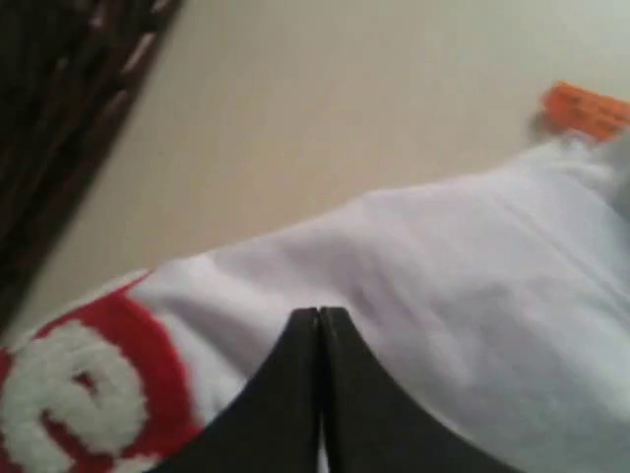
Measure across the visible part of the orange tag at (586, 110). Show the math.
True size ≈ 1.5 cm
Endpoints: (580, 130), (592, 93)
Apparent size = √((592 - 580)² + (130 - 93)²) = 39 px
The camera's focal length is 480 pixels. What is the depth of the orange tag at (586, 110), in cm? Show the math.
Depth = focal length × true size / apparent size = 480 × 1.5 / 39 = 18.5 cm
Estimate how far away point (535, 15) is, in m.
0.199
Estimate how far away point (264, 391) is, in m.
0.079
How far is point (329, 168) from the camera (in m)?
0.192
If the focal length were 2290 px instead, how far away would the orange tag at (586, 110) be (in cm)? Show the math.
Depth = focal length × true size / apparent size = 2290 × 1.5 / 39 = 88.1 cm
